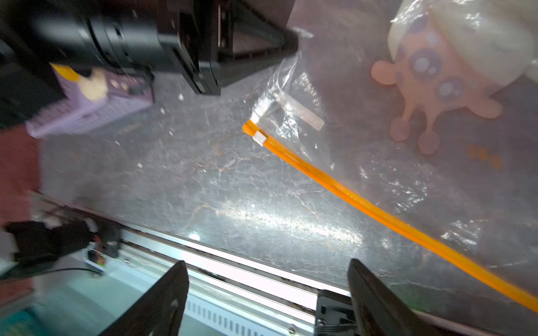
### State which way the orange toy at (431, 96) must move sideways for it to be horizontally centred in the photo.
left

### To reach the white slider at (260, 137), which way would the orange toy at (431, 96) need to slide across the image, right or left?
left

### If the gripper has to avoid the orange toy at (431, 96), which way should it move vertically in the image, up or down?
down

